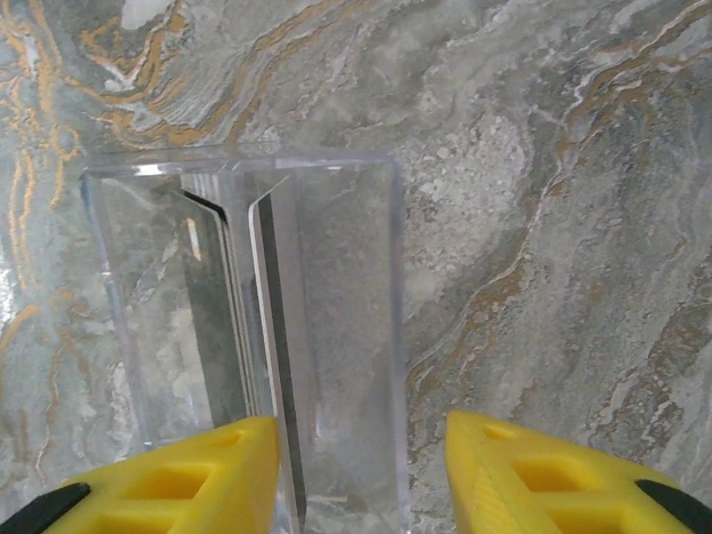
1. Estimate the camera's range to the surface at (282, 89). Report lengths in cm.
13.8
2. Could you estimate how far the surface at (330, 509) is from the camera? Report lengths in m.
0.189
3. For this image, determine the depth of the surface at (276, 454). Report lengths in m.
0.091
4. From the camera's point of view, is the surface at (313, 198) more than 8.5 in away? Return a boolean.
False
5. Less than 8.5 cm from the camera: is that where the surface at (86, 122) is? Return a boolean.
False
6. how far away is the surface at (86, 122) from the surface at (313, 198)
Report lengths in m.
0.071
